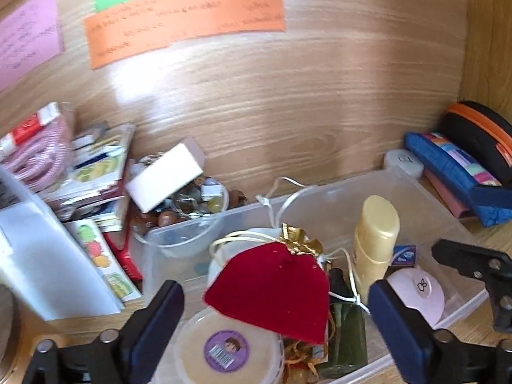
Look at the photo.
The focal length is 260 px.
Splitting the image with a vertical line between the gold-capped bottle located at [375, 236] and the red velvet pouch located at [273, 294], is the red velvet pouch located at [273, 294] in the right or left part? Left
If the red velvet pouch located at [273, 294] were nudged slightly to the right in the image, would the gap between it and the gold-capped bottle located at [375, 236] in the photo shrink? Yes
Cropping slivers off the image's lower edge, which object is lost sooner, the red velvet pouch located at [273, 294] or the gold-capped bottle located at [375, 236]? The red velvet pouch
